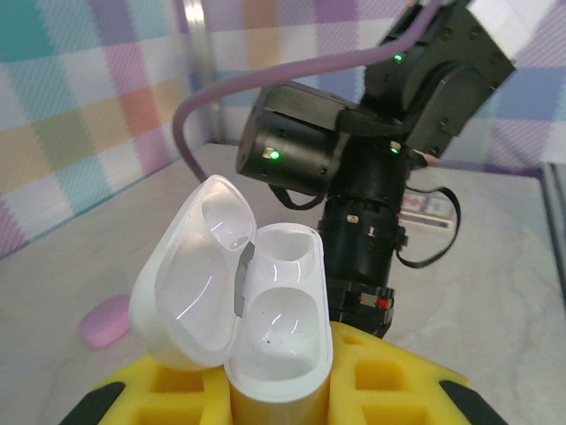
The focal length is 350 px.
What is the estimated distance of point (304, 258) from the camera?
0.322ft

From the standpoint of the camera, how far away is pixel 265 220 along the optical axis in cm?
54.7

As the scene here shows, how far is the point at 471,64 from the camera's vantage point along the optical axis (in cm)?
20.3

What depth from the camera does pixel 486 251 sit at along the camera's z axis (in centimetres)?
43.4

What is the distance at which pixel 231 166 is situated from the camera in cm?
74.5

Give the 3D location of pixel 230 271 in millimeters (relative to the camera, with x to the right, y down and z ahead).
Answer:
(-11, 13, 81)

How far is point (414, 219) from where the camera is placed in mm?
498

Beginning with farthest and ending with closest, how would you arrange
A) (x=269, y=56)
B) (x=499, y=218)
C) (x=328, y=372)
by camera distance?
1. (x=269, y=56)
2. (x=499, y=218)
3. (x=328, y=372)

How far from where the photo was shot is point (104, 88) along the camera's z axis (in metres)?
0.658

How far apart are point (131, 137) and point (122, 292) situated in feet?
1.346

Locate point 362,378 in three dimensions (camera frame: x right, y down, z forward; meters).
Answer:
(0.017, 0.033, 0.068)

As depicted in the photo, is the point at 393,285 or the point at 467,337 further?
the point at 393,285

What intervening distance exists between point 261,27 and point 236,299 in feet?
2.663

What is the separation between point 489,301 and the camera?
365 mm

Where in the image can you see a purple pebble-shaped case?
(104, 320)

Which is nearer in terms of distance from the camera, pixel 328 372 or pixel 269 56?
pixel 328 372

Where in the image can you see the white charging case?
(265,328)

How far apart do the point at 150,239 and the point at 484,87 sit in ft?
1.544

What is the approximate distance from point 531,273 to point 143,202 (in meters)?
0.599
